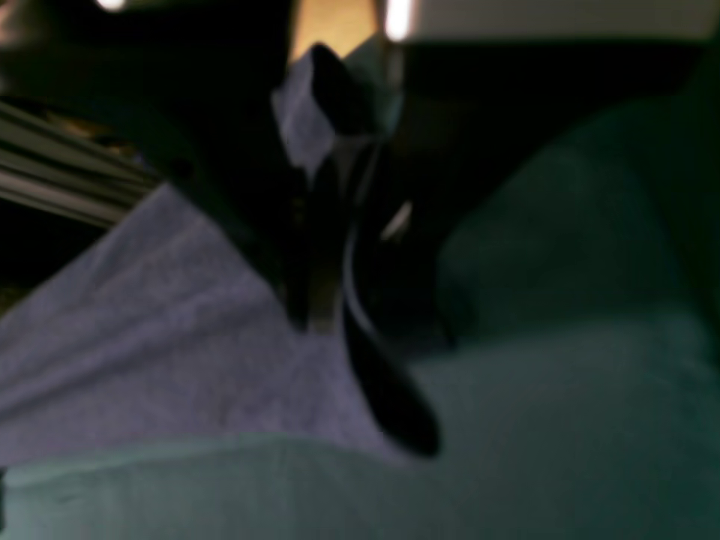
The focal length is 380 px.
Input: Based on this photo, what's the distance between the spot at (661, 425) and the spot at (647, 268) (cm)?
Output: 4.1
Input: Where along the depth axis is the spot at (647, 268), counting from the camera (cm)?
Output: 11.7
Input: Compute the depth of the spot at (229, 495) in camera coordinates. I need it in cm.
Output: 18.4
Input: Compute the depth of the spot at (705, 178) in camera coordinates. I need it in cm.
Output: 11.4
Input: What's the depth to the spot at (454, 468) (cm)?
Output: 13.4
